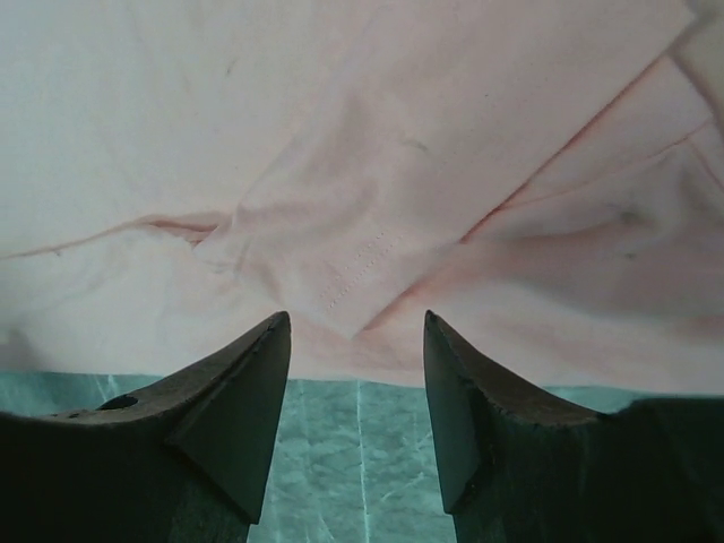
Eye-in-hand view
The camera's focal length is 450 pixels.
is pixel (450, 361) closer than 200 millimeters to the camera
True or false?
True
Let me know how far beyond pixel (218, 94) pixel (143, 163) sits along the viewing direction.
46 millimeters.
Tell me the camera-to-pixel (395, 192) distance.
I'd estimate 188 millimeters.
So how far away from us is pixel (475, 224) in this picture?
Approximately 176 millimeters.
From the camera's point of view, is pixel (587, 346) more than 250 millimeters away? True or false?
False
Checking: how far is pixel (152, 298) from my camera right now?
Pixel (152, 298) sits about 308 millimeters away.
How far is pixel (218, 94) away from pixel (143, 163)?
Best guess: 79 millimeters.
